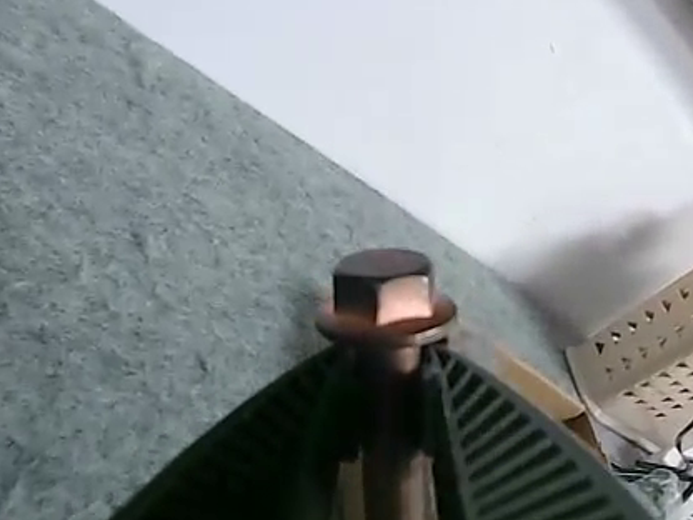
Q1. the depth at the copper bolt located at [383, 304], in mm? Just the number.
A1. 120

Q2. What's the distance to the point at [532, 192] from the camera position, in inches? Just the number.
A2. 24.1

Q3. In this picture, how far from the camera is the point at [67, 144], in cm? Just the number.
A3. 30.1

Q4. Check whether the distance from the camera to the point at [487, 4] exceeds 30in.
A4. no

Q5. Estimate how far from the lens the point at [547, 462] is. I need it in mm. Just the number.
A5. 96

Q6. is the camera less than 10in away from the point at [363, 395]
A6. yes

